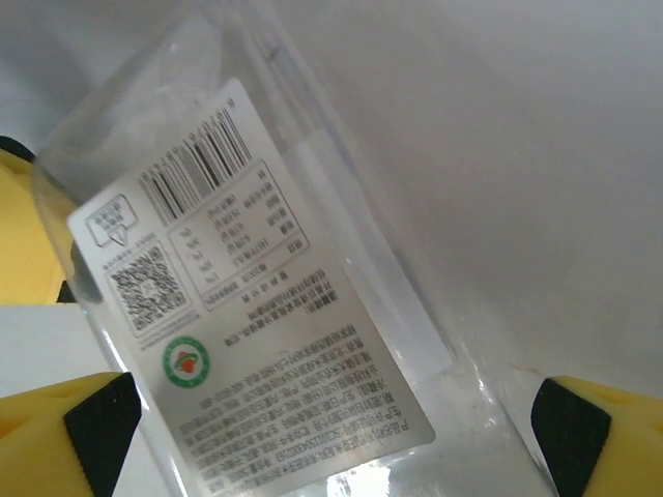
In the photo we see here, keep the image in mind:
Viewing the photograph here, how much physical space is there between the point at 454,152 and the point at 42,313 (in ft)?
0.625

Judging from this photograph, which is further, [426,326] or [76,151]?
[76,151]

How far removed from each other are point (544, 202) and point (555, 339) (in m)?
0.039

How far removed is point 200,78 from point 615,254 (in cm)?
14.6

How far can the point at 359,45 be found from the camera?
0.128 m

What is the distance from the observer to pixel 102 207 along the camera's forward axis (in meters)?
0.101

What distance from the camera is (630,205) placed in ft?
0.349

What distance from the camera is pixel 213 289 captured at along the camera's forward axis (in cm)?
9.5

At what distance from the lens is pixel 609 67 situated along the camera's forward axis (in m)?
0.106

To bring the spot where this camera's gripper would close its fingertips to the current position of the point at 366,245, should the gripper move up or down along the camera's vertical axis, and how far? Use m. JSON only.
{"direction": "up", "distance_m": 0.034}

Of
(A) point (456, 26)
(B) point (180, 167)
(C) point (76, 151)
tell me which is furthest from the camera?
(C) point (76, 151)

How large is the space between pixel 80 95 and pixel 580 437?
20.6 cm

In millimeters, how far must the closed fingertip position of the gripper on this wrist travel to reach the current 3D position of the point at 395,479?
63

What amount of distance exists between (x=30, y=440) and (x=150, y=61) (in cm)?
14.1

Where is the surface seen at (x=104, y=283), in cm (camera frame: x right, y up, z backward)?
(-5.7, -0.9, -10.2)

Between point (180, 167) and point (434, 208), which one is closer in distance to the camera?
point (180, 167)

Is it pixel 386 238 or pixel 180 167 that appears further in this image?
pixel 386 238

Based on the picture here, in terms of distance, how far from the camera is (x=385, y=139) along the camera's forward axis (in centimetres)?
12.7

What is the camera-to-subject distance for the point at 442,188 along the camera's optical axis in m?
0.122

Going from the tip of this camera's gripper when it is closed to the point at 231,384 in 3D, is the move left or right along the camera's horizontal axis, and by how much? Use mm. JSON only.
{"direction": "left", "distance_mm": 24}

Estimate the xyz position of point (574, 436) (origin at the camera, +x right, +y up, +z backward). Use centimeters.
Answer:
(4.9, -3.8, -8.1)

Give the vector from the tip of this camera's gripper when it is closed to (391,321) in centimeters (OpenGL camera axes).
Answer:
(1.8, 1.0, -3.7)

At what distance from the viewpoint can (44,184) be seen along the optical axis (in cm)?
14.1

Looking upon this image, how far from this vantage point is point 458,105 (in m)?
0.119

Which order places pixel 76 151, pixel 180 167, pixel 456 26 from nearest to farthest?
pixel 180 167, pixel 456 26, pixel 76 151

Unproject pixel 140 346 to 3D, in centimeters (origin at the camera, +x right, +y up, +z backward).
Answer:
(-4.7, -2.4, -10.1)
